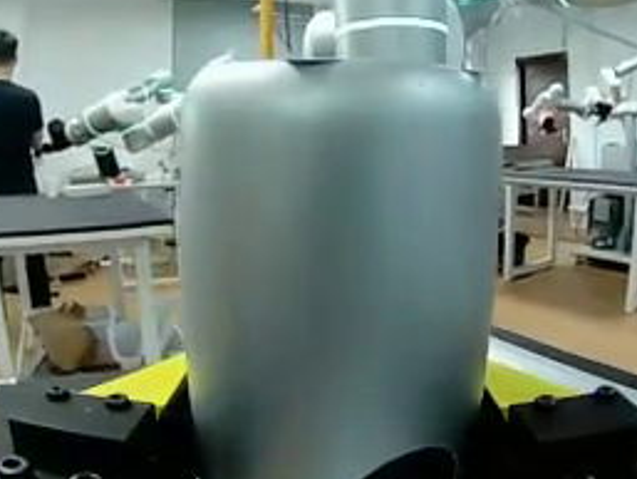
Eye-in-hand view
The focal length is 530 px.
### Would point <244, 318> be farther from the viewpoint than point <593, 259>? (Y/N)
N.

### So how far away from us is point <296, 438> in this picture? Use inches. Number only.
3.1

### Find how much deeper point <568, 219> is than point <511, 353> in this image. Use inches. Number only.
183.4

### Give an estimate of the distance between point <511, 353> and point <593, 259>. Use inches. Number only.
148.2

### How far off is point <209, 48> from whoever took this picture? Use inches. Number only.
196.1

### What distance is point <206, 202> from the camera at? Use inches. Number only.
3.1

